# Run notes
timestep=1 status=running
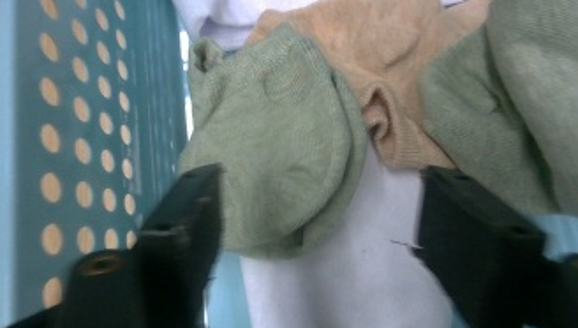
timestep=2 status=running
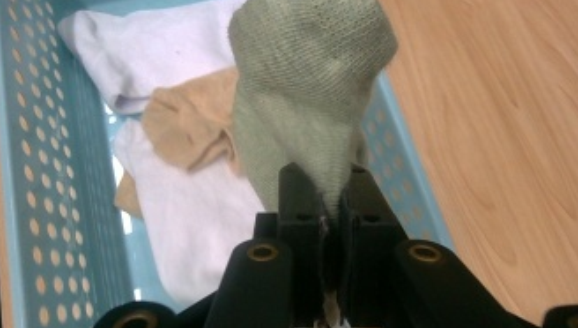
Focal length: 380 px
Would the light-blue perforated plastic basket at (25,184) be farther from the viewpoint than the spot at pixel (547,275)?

No.

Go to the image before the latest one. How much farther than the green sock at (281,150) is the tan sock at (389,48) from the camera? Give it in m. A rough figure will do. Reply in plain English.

It's 0.03 meters farther away.

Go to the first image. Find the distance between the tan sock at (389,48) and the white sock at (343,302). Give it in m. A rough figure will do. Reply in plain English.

About 0.10 meters apart.

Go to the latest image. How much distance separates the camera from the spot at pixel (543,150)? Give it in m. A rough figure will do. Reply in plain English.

That's 0.31 meters.

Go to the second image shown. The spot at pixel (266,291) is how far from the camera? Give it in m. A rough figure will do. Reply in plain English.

Estimated at 0.06 meters.

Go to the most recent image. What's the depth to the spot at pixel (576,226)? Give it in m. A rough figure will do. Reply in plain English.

Its depth is about 0.29 meters.

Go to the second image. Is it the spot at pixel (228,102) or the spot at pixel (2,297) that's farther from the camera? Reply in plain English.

The more distant is the spot at pixel (228,102).

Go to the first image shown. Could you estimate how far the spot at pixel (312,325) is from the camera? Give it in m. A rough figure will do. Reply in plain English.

Approximately 0.14 meters.

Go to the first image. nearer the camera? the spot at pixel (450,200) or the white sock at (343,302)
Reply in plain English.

That would be the spot at pixel (450,200).

